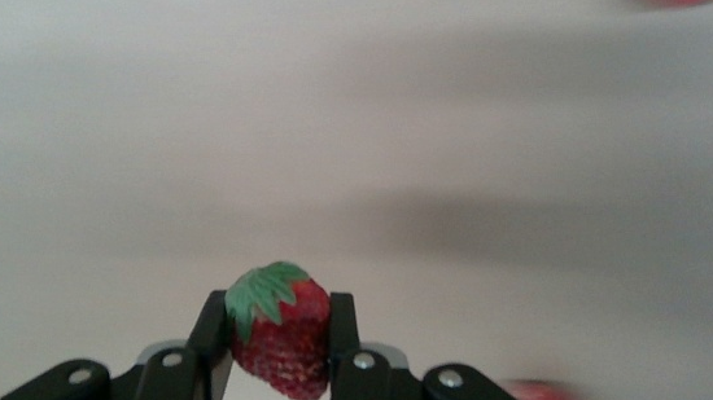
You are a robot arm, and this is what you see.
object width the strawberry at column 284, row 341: 2.6 cm
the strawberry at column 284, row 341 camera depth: 13.3 cm
